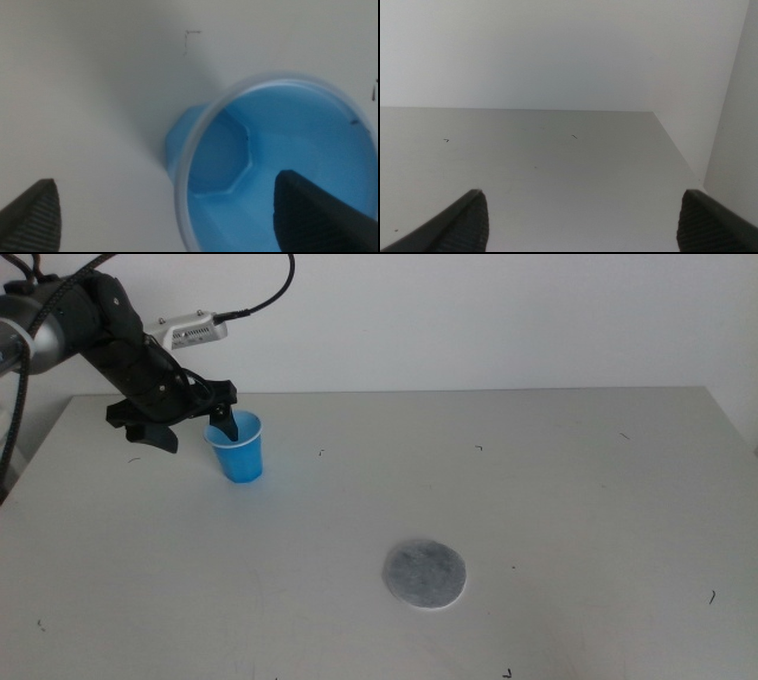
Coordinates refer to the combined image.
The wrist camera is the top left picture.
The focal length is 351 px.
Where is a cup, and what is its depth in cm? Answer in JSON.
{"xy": [282, 151], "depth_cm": 16.8}
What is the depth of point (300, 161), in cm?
15.9
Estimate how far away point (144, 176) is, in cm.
17.3
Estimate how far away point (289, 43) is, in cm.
18.8
